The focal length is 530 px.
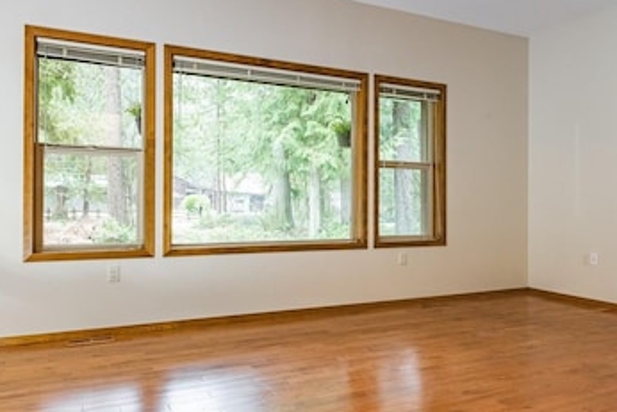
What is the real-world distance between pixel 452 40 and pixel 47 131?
12.2ft

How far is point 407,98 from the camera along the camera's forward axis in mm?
5191

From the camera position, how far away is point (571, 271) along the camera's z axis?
5123 millimetres

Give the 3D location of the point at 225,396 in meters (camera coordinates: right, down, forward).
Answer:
(-0.40, 0.96, 2.74)

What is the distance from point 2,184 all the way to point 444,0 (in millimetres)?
3791

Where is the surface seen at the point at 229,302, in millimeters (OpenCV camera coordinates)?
(-622, 781, 4401)

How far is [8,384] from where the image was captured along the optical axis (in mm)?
3018

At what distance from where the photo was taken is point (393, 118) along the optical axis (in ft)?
16.9

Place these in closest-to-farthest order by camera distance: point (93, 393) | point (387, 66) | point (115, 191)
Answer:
point (93, 393) < point (115, 191) < point (387, 66)

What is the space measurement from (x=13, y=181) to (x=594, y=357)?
399 centimetres

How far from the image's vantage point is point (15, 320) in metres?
3.82

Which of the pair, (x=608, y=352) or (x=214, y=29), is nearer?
(x=608, y=352)

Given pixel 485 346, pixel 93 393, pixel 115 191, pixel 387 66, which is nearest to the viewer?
pixel 93 393

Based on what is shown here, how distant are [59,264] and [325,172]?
2.24 metres

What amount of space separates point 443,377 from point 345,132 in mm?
2638

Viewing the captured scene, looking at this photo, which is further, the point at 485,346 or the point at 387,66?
the point at 387,66

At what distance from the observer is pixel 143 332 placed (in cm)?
410

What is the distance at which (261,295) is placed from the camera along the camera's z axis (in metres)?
4.51

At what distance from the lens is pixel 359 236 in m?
4.93

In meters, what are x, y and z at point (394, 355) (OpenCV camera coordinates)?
(0.56, 0.96, 3.36)

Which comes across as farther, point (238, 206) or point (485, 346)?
point (238, 206)

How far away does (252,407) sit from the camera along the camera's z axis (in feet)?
8.48

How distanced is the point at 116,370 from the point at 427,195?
328 centimetres
